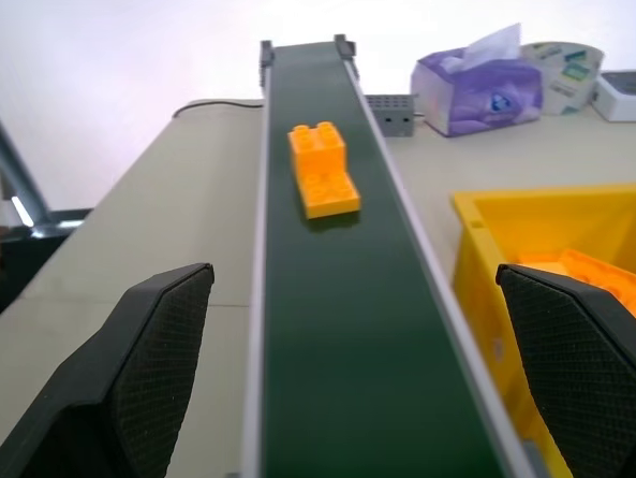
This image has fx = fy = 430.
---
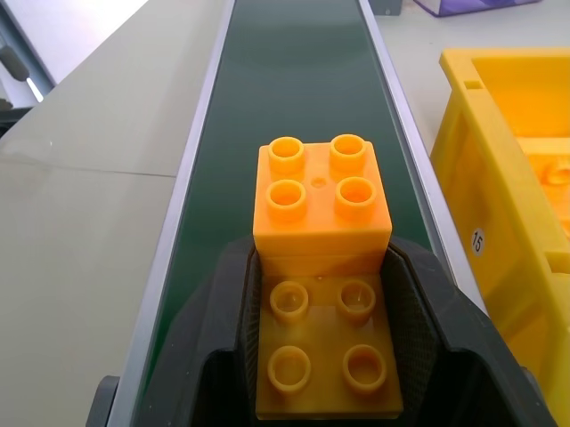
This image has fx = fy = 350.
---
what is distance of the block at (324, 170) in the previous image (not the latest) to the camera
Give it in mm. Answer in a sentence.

Seen from the camera, the block at (324, 170) in the previous image (not the latest) lies at a depth of 262 mm.

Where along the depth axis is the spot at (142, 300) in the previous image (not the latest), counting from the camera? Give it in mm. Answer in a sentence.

From where the picture was taken, the spot at (142, 300) in the previous image (not the latest) is about 74 mm away.

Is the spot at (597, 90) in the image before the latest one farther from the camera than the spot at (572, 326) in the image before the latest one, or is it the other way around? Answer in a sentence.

Of the spot at (597, 90) in the image before the latest one and the spot at (572, 326) in the image before the latest one, the one sitting further away is the spot at (597, 90) in the image before the latest one.

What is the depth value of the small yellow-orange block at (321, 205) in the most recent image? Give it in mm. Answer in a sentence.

The camera sees the small yellow-orange block at (321, 205) in the most recent image at a depth of 86 mm.

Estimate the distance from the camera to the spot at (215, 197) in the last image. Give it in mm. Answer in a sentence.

The spot at (215, 197) in the last image sits 119 mm from the camera.

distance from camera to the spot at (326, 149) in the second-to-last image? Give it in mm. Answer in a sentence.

The estimated depth of the spot at (326, 149) in the second-to-last image from the camera is 256 mm.

